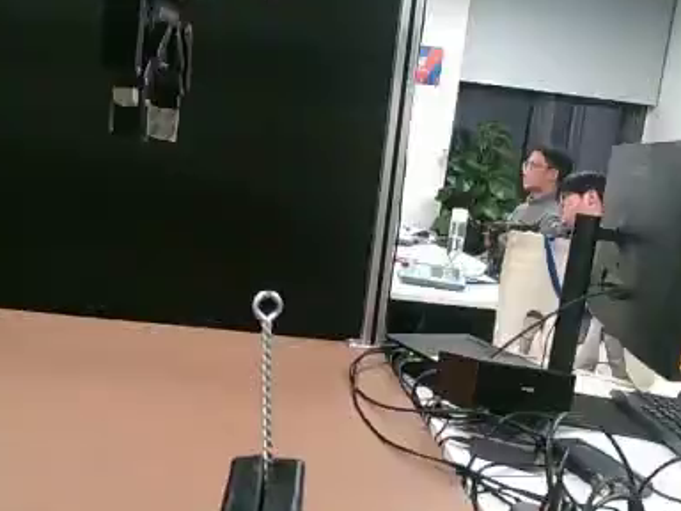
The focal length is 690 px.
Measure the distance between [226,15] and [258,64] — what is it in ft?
0.350

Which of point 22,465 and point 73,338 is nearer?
point 22,465

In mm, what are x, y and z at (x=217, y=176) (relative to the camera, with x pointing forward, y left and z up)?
(1313, 237, 152)

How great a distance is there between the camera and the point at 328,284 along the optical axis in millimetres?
1371

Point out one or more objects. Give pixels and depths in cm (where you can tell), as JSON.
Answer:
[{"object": "test tube brush", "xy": [268, 393]}, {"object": "black monitor", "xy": [660, 249], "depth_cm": 99.1}]

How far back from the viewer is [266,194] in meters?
1.327

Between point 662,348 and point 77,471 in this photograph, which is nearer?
point 77,471

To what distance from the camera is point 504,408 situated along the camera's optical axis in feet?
3.358

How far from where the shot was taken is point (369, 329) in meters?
1.390

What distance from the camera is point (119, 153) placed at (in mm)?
1290

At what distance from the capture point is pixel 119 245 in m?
1.320

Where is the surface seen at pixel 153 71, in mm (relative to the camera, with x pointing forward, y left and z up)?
(519, 144, 141)

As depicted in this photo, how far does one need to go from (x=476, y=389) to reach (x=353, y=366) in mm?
269

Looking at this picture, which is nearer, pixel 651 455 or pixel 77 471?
pixel 77 471

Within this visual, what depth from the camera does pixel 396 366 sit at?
124.3cm

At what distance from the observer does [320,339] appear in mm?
1386

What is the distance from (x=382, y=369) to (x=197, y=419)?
1.424 ft

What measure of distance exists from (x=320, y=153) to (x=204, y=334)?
415 mm
